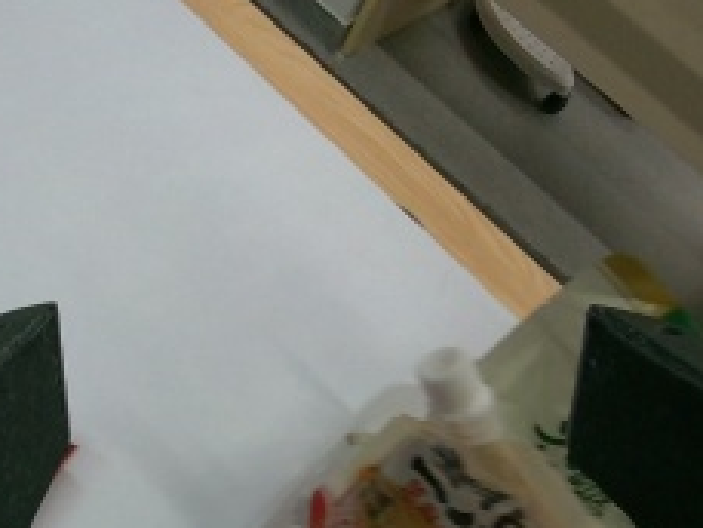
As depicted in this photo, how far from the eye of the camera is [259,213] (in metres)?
0.426

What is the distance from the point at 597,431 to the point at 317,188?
0.377 meters

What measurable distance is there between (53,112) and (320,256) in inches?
7.49

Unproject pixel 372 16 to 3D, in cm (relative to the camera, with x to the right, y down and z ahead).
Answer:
(4.4, -58.6, 163.3)

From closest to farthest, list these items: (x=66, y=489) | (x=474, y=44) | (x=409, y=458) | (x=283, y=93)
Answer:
(x=409, y=458) < (x=66, y=489) < (x=283, y=93) < (x=474, y=44)

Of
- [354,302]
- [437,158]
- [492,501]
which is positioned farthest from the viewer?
[437,158]

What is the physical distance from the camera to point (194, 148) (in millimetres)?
434

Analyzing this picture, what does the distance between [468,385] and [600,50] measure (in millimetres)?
1347

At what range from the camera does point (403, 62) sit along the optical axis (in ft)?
5.847

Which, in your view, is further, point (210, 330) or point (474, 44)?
point (474, 44)

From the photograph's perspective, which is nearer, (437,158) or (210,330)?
(210,330)

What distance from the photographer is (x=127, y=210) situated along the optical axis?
0.382 metres

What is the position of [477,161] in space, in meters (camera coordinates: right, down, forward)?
(0.294, -0.245, 1.674)

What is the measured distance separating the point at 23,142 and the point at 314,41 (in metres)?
1.390

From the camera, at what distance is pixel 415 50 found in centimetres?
184.0

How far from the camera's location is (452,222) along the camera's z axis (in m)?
0.537

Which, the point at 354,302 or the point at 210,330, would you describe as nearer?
the point at 210,330

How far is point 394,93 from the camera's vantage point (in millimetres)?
1690

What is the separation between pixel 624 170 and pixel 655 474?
1991 millimetres

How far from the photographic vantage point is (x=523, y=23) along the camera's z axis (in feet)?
4.745

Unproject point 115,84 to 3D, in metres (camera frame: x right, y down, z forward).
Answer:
(-0.159, -0.121, 0.435)

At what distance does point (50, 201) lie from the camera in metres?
0.361

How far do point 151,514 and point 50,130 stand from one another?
23.8 cm
